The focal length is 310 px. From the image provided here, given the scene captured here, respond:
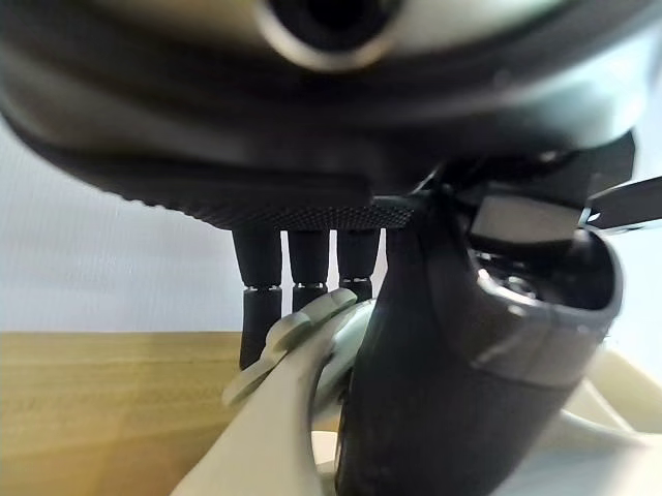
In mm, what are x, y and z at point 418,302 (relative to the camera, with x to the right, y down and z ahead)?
(15, 8, 63)

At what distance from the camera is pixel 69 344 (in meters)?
0.155

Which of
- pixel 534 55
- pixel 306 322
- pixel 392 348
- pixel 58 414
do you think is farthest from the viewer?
pixel 58 414

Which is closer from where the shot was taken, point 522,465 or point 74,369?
point 522,465

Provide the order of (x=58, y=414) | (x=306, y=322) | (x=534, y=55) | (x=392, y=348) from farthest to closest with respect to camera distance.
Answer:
(x=58, y=414), (x=306, y=322), (x=392, y=348), (x=534, y=55)

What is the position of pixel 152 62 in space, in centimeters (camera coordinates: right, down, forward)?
(-2.6, -2.7, 4.2)

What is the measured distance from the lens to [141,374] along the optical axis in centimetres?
16.6

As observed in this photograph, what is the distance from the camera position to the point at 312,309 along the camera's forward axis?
0.397 feet

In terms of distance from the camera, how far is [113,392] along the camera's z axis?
0.156 m

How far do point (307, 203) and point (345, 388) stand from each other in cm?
6.3

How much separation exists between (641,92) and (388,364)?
0.223 feet

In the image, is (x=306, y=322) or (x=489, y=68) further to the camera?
(x=306, y=322)

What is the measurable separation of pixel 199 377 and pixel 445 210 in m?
0.175

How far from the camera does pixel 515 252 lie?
6.2 centimetres

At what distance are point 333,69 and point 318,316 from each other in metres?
0.089

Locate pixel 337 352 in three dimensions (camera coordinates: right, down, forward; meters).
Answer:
(-0.002, 0.030, 0.103)

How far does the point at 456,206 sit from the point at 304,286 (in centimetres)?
10.0

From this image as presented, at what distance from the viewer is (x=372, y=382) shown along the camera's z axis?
77mm

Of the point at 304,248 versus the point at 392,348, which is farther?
the point at 304,248

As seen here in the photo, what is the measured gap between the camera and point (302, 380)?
92 millimetres

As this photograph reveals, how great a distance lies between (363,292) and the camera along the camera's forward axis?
0.145 meters

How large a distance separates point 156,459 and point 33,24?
176 millimetres

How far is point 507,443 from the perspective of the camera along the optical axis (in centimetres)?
6.6
